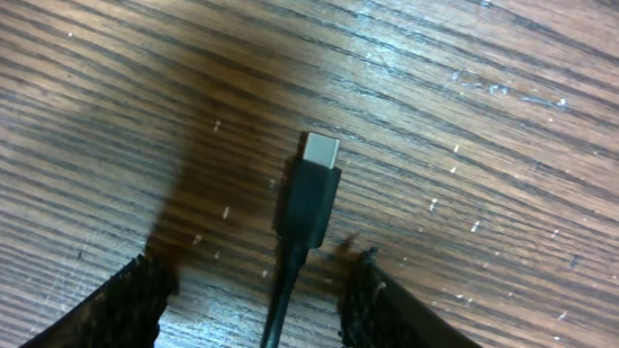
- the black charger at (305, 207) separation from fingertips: 0.022 m.
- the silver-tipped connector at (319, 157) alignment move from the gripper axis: Right by 0.015 m; up by 0.029 m.
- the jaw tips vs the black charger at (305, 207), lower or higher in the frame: Lower.
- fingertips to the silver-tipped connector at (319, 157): 0.035 m.
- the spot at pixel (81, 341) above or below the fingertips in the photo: Below.
